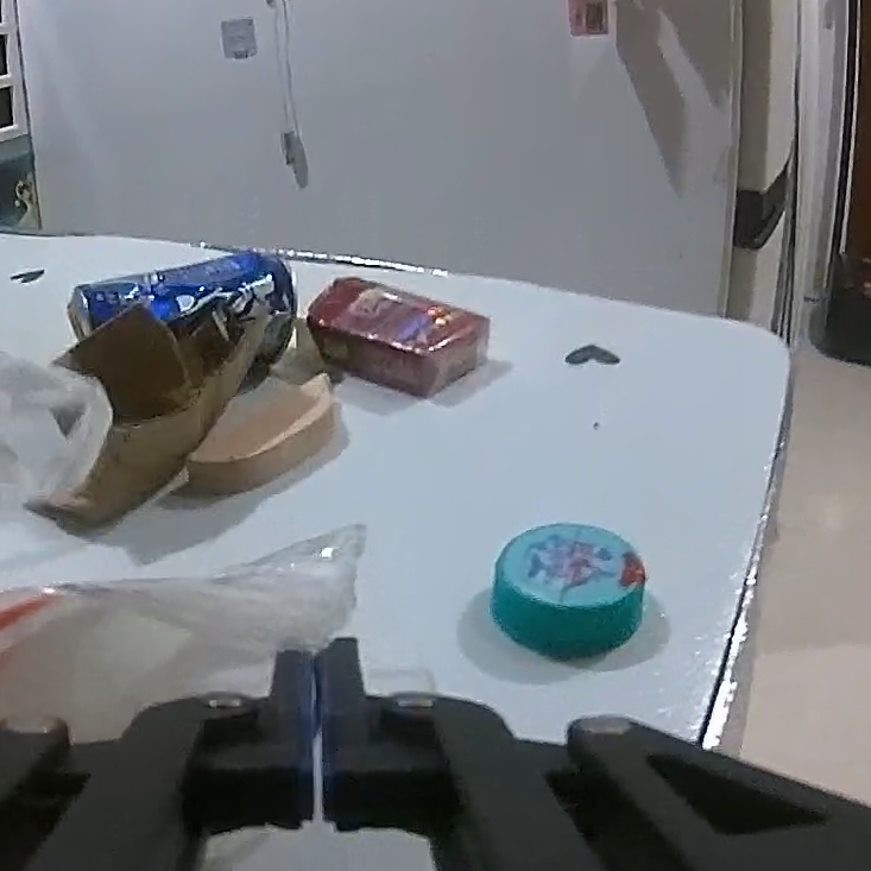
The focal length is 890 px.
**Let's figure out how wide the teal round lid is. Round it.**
~5 cm

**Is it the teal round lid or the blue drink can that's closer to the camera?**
the teal round lid

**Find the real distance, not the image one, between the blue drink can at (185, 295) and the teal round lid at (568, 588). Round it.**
~23 cm

